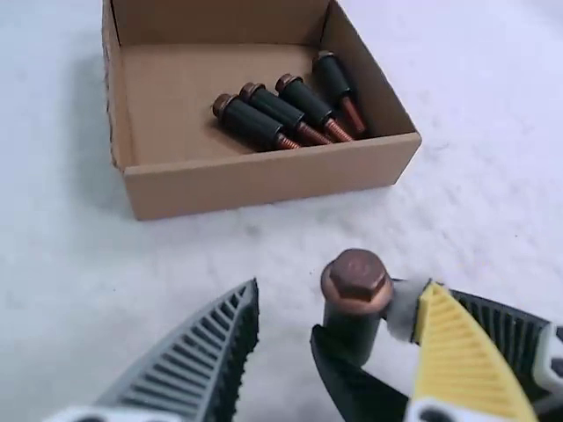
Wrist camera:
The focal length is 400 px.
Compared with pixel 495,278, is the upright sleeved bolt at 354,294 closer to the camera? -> Yes
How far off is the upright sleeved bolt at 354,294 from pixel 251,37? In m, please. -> Approximately 0.240 m
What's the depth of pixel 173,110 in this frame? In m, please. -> Approximately 0.247 m
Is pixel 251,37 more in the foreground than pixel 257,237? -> No
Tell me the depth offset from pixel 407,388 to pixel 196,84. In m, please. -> Approximately 0.086 m
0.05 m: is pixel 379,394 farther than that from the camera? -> Yes
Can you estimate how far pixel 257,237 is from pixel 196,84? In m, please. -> Approximately 0.121 m
